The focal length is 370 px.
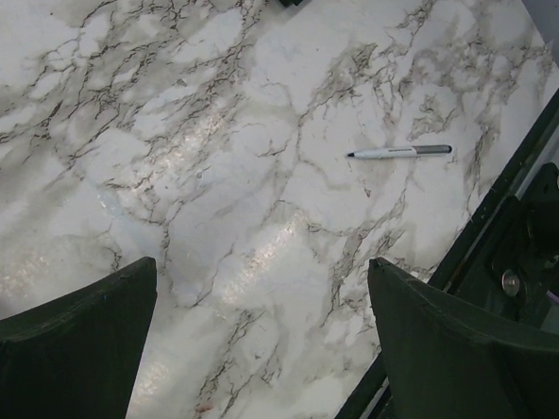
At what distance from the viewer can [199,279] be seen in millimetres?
258

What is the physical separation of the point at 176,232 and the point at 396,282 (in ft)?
0.580

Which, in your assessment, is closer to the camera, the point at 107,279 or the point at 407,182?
the point at 107,279

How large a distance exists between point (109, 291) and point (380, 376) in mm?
281

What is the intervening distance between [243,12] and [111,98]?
0.133 meters

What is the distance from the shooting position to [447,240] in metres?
0.378

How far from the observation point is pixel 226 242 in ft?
0.888

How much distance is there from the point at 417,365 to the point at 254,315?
0.187 metres

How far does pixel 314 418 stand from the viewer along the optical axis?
0.923ft

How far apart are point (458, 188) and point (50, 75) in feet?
1.247

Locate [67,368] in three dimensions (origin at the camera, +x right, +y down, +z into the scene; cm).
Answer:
(-5.0, 3.7, 8.5)

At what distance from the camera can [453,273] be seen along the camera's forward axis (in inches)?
14.88

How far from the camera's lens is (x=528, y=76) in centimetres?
49.6

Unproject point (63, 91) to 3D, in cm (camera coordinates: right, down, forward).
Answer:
(-13.8, -7.6, 23.7)

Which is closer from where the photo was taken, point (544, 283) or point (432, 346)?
point (432, 346)

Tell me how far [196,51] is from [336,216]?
17.2cm

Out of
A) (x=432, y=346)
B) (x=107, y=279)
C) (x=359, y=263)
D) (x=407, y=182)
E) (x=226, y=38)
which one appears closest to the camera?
(x=432, y=346)

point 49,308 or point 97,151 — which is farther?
point 97,151

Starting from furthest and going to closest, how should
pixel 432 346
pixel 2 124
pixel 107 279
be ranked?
pixel 2 124, pixel 107 279, pixel 432 346

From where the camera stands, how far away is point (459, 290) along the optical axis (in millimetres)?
369

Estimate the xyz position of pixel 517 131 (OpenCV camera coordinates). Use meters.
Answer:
(0.301, -0.098, 0.465)

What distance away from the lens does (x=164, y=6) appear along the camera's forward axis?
0.908 feet

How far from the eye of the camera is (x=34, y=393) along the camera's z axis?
0.241ft
